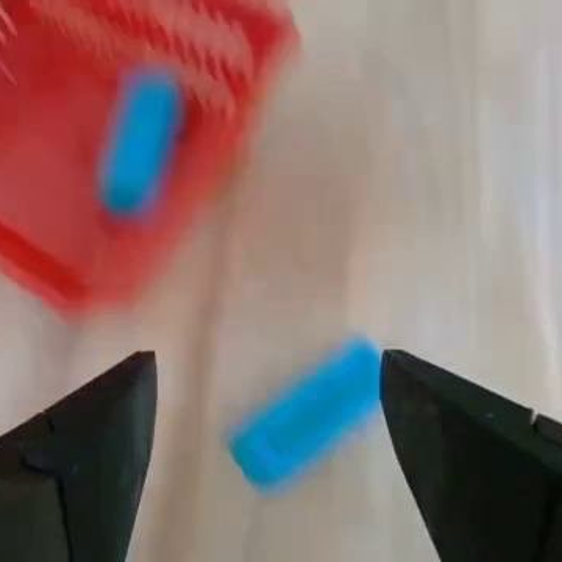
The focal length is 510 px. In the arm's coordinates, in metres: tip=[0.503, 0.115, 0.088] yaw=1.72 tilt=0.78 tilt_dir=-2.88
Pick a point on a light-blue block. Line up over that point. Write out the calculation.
Light-blue block: pixel (309, 412)
Where the gripper would land: (272, 417)
Error right in the image ≈ 0.012 m
Error up in the image ≈ 0.001 m
Image right, in the arm's axes = (cos(yaw), sin(yaw)) = (cos(1.72), sin(1.72)) = (-0.149, 0.989)
Image up, in the arm's axes = (-sin(yaw), cos(yaw)) = (-0.989, -0.149)
Move = error right × image right + error up × image up = 0.012 × (-0.149, 0.989) + 0.001 × (-0.989, -0.149) = (-0.003, 0.012) m
New position = tip + move = (0.503, 0.115) + (-0.003, 0.012) = (0.500, 0.127) m
Length of the move = √((-0.003)² + 0.012²) = 0.012 m
Already lined up (within 0.02 m)? 0.012 < 0.02, so yes
